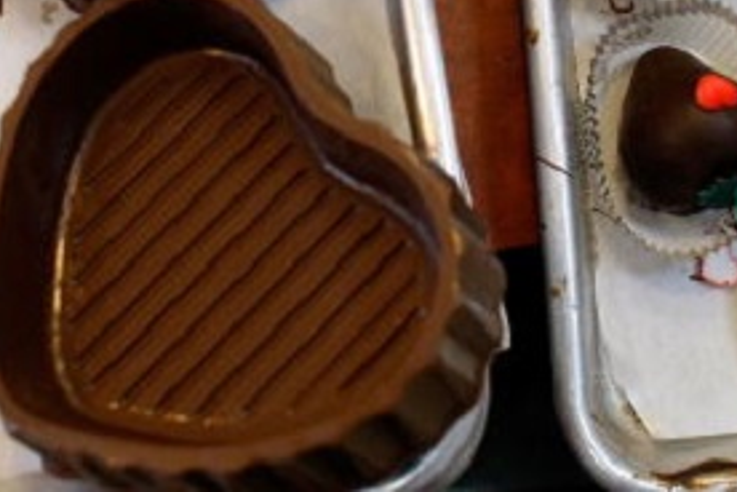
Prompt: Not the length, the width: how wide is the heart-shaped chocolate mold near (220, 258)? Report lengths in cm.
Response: The heart-shaped chocolate mold near (220, 258) is approximately 14.0cm in width.

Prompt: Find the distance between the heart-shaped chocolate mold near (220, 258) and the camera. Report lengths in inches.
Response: The heart-shaped chocolate mold near (220, 258) is at a depth of 23.8in.

